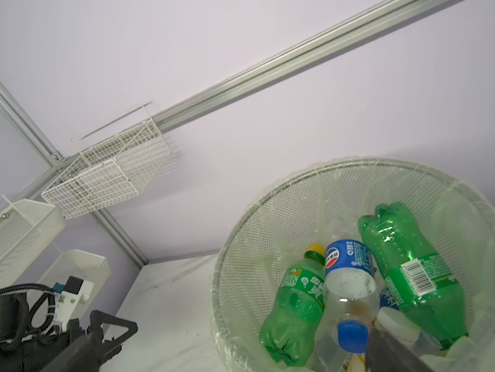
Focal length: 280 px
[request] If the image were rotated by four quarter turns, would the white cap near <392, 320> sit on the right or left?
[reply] Right
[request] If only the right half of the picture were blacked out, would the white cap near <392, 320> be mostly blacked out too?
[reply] Yes
